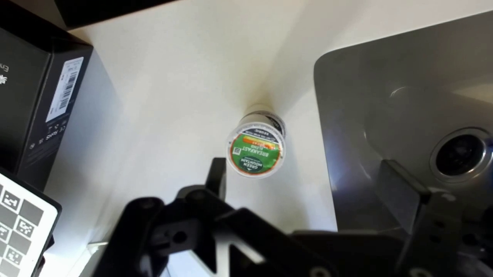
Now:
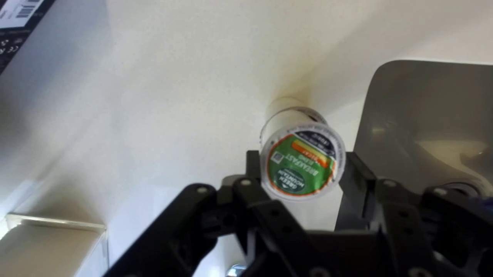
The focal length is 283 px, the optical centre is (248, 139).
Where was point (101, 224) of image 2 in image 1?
hidden
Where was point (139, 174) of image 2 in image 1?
[168, 191]
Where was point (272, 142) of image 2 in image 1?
[230, 142]
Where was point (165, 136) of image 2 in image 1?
[176, 159]
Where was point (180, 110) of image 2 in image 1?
[181, 137]
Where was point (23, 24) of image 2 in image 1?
[64, 111]
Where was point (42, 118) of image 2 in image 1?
[92, 169]
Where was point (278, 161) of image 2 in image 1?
[238, 153]
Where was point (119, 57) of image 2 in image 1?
[129, 112]
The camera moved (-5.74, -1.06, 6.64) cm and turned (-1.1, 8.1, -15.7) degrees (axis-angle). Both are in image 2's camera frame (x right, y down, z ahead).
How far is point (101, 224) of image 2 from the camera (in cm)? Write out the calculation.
Same point in image 1: hidden, so can't triangulate
Depth by eye ≈ 28.6 cm
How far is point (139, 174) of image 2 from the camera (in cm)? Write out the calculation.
Same point in image 1: (168, 191)
Lens distortion: small
Corrected for the turn = (168, 191) rotated by (1.1, -8.1, 15.7) degrees = (112, 158)
Parallax in x = 112 − 139 = -27 px
Pixels from centre = 112 − 248 = -136 px
Depth = (focal length × move right − pixels from centre × move ahead) ÷ parallax = (283 × (-5.74) − (-136) × 6.64) ÷ (-27) = (-1624.42 − (-903.04)) ÷ (-27) = -721.38 ÷ (-27) = 26.7 cm
